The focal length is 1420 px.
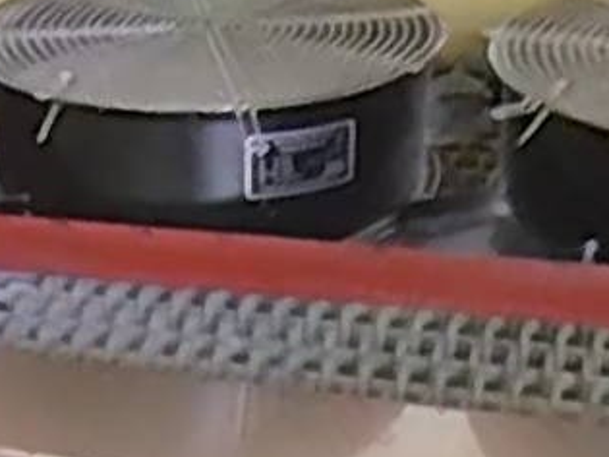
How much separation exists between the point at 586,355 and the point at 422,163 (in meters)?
0.174

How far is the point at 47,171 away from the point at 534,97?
0.312m

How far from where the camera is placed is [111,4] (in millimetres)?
1082

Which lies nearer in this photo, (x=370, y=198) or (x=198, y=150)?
(x=198, y=150)

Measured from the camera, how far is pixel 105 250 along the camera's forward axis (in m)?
0.894

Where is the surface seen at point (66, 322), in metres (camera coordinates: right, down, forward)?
(-0.163, 0.064, 0.969)

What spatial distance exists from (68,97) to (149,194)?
0.079 metres

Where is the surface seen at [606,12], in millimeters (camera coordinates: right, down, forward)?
(212, -151, 1017)

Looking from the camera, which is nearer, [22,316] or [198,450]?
[198,450]

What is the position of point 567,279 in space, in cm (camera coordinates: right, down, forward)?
(15.7, 3.1, 85.5)

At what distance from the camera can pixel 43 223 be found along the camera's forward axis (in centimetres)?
88.7

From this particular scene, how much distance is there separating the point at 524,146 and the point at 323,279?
0.154 m

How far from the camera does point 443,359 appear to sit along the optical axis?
94.1 cm

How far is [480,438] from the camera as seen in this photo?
84.9 cm

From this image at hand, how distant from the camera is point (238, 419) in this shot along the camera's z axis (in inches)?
35.41

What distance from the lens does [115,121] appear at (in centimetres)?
87.2

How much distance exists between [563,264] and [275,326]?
0.706 ft

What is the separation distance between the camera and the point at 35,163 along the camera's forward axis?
919 millimetres

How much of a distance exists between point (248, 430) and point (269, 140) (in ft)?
0.599

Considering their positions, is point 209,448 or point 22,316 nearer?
point 209,448

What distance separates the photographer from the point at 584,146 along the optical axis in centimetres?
88.0
